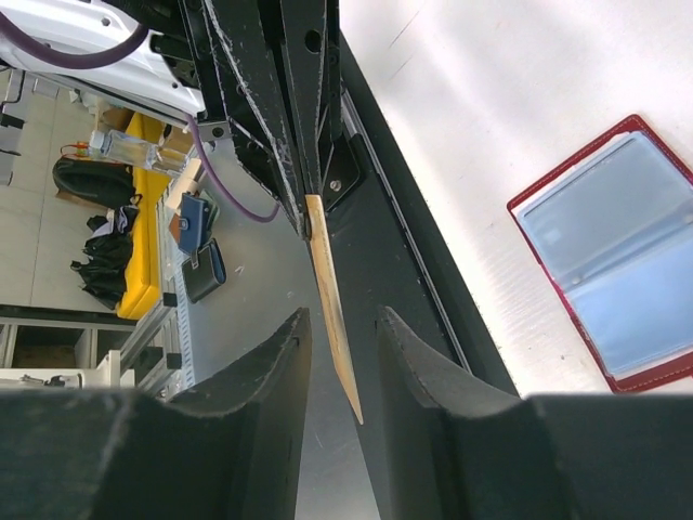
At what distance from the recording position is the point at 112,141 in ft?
2.567

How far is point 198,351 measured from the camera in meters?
0.695

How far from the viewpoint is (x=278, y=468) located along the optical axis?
76 millimetres

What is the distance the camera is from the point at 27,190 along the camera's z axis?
2.493 m

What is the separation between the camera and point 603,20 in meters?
0.306

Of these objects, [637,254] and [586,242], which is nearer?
[637,254]

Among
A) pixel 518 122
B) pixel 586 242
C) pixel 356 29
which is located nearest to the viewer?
pixel 586 242

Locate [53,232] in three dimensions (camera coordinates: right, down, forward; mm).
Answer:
(-1745, -197, 2482)

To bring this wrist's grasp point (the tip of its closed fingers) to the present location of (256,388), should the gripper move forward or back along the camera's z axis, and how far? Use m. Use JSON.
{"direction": "back", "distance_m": 0.071}

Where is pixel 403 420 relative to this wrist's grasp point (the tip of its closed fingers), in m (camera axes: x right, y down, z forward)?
(0.012, 0.011, -0.071)

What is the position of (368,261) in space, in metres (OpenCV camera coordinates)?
(0.022, -0.004, 0.438)

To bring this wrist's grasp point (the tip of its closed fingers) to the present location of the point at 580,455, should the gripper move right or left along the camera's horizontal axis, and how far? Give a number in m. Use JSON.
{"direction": "right", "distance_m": 0.018}

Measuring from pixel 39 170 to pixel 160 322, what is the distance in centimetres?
244.3

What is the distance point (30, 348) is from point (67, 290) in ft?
1.305

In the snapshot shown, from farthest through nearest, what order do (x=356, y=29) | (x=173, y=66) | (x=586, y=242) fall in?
1. (x=356, y=29)
2. (x=173, y=66)
3. (x=586, y=242)

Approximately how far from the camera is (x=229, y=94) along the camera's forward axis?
0.200 metres

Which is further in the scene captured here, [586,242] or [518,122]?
[518,122]

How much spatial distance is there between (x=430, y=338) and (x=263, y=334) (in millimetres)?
268

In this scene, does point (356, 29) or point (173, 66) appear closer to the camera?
point (173, 66)

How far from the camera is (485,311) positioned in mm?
337

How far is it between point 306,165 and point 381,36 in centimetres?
39.2

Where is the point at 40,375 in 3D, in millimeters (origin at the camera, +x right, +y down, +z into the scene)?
(-668, 238, 909)

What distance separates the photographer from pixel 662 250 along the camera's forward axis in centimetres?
25.0

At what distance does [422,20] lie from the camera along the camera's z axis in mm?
444

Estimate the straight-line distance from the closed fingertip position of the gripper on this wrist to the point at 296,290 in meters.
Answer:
0.380

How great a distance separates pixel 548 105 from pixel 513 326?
174 millimetres

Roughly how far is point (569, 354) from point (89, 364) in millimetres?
2749
